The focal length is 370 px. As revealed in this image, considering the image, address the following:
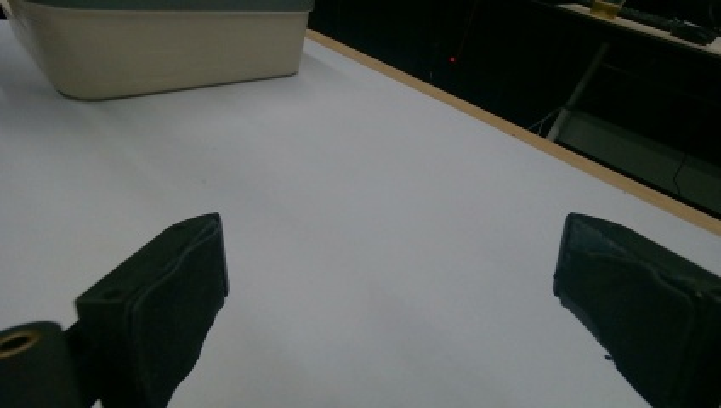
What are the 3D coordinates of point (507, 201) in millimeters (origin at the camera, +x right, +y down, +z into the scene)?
(127, -2, 317)

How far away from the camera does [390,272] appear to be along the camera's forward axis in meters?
0.23

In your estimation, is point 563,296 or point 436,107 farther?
point 436,107

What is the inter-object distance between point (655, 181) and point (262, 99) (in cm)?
164.6

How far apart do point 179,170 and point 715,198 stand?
1.78 m

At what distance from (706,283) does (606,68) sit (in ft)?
5.56

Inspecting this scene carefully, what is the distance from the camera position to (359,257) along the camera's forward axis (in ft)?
0.76

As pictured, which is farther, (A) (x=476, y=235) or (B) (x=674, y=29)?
(B) (x=674, y=29)

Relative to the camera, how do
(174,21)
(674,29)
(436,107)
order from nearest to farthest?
(174,21)
(436,107)
(674,29)

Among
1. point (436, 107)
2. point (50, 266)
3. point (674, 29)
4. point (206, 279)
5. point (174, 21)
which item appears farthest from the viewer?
point (674, 29)

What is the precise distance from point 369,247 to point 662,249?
17.8cm

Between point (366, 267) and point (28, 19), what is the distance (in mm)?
304

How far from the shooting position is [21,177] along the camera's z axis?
8.98 inches

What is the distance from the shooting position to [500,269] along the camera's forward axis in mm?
248

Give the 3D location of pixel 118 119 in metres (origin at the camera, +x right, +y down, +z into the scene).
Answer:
(-0.196, -0.068, 0.299)

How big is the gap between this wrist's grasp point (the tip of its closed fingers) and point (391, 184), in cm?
19.2

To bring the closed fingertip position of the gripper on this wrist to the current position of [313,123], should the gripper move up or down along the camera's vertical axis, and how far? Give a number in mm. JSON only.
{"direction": "up", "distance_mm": 85}

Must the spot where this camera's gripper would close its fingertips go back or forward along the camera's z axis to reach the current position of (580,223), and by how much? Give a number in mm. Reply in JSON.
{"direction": "back", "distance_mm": 29}

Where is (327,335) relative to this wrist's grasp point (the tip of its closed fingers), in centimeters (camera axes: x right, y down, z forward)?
(-2.5, 5.9, 7.2)

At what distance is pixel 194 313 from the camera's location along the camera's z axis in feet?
0.24

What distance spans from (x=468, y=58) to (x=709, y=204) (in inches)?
46.63

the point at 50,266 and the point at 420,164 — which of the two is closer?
the point at 50,266

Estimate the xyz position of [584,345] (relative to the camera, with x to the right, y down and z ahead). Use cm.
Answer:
(12.9, 8.2, 21.1)

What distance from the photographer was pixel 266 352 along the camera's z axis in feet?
0.56

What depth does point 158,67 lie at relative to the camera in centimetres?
32.9

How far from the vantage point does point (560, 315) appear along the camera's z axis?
226 mm

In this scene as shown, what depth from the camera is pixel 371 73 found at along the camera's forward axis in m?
0.51
